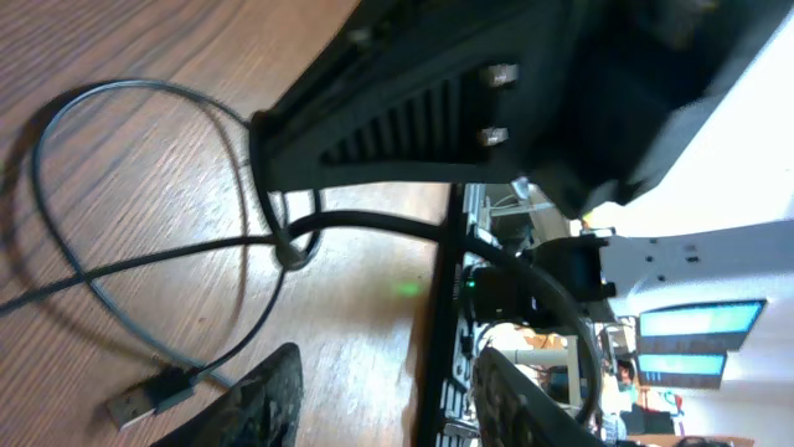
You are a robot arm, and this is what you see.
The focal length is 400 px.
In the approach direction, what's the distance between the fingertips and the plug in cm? 4.6 cm
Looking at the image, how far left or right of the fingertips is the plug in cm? left: 10.4 cm
